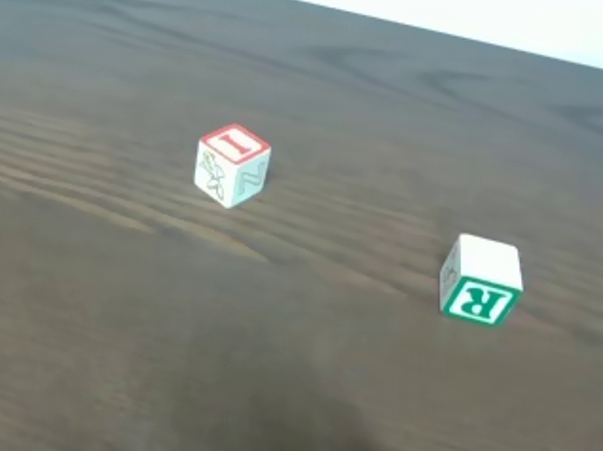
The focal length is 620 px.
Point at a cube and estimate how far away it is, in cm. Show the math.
Position in the image: (234, 150)
Opposite edges: (202, 141), (262, 187)
Apparent size = sqrt((262 - 202)^2 + (187 - 141)^2) = 76 px
Physical size ≈ 4.4 cm
Depth = focal length * physical size / apparent size = 620 * 4.4 / 76 = 35.9 cm
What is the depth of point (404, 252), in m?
0.341
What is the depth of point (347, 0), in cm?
56.6
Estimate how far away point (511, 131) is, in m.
0.451
